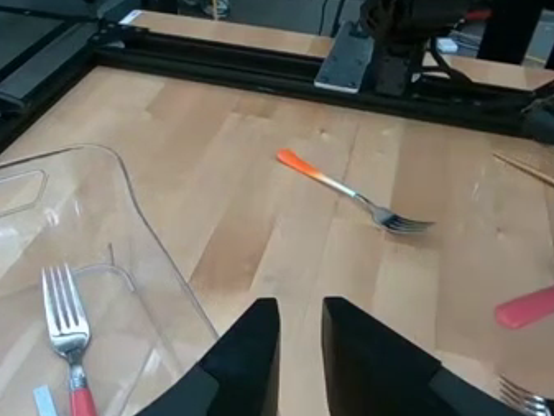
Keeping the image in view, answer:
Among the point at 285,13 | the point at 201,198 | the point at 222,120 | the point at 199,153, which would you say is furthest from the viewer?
the point at 285,13

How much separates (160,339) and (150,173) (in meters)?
0.192

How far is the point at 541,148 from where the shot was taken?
573 mm

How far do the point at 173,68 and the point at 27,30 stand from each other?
97.27 inches

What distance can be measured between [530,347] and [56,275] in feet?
1.161

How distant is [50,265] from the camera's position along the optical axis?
1.356ft

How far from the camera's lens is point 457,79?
628 mm

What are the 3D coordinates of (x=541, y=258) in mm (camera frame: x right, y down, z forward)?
(219, 43, 452)

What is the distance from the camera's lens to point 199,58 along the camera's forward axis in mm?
662

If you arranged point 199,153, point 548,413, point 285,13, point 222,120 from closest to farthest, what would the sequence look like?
1. point 548,413
2. point 199,153
3. point 222,120
4. point 285,13

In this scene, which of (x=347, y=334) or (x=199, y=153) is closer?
(x=347, y=334)

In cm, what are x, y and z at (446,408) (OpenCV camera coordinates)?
(2.0, 2.4, 6.3)

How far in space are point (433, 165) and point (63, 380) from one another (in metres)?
0.390

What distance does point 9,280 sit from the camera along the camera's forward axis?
0.400m

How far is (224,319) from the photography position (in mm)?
385

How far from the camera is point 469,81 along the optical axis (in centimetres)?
62.8

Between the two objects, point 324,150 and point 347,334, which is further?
point 324,150

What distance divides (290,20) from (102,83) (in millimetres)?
2430

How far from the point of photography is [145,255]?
0.428 m

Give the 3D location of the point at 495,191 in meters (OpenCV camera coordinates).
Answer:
(0.206, -0.015, 0.514)

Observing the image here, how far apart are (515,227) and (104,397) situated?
367 mm

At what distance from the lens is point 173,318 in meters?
0.383

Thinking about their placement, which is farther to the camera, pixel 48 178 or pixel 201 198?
pixel 201 198
